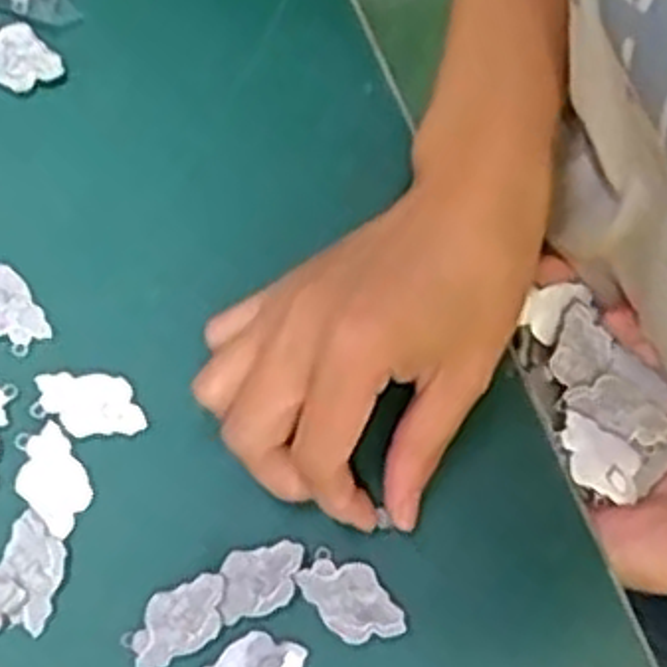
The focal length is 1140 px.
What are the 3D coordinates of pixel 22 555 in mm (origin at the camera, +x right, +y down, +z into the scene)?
(-102, 74, 383)

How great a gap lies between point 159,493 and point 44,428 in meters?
0.05

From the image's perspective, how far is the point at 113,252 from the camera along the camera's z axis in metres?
0.43

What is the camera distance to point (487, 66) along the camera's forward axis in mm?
377

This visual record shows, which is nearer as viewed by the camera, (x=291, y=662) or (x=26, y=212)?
(x=291, y=662)

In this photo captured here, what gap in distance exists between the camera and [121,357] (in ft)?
1.34

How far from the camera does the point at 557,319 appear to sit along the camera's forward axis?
0.41 m

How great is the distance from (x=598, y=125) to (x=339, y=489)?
0.443ft

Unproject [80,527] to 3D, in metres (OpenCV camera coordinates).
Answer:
(-0.084, 0.066, 0.388)

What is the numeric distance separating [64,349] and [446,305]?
0.14 meters

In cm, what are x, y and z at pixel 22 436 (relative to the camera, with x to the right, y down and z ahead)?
(-10.5, 3.6, 39.9)

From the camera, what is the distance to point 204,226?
0.43m

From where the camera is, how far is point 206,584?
1.223ft

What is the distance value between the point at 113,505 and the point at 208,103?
15.5cm

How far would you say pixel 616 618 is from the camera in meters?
0.37

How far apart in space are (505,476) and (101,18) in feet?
0.75

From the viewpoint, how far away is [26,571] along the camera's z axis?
380 mm

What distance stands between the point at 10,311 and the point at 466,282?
6.53 inches

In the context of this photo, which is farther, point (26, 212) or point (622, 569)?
point (26, 212)

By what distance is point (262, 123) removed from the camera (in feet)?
1.44

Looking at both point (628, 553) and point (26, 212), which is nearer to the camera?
point (628, 553)
